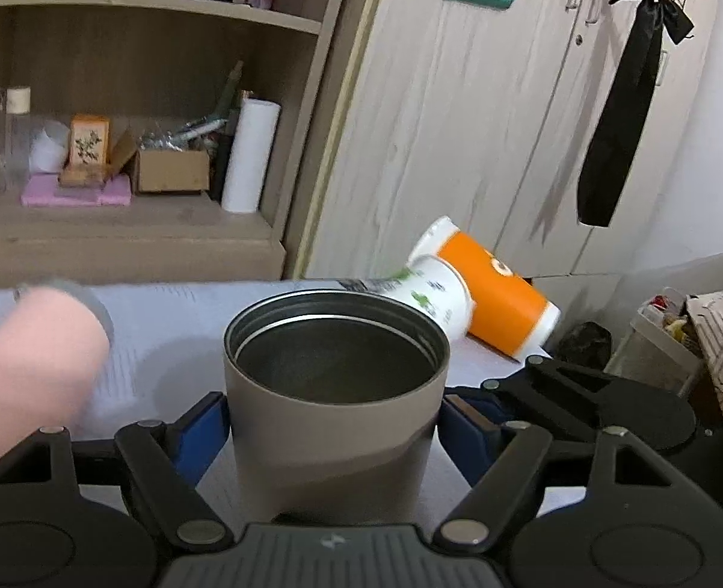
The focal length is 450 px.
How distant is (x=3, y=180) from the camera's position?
524 mm

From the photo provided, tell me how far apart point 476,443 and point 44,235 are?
593 mm

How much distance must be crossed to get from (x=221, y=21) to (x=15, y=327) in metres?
0.731

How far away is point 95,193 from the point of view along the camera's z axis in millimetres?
574

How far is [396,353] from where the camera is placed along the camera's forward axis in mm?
171

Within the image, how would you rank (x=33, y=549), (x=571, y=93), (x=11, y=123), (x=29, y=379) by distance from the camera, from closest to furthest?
1. (x=33, y=549)
2. (x=29, y=379)
3. (x=11, y=123)
4. (x=571, y=93)

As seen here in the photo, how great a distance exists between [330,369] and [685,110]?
142.7 centimetres

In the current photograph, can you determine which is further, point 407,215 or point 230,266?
point 407,215

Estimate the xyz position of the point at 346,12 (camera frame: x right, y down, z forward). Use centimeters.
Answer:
(-1.3, -37.3, 51.5)

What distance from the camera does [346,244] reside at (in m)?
0.668

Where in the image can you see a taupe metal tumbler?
(334, 407)

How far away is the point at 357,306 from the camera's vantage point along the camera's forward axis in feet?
0.582

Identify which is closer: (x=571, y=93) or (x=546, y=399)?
(x=546, y=399)

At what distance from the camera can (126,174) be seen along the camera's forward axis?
0.655 meters

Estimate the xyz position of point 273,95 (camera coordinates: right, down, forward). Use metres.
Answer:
(-0.135, -0.313, 0.653)

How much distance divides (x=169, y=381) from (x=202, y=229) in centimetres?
41.3

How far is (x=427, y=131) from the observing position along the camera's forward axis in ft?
2.033

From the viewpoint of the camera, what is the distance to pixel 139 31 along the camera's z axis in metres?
0.617

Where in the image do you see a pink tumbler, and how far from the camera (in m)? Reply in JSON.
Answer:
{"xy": [18, 383], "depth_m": 0.143}
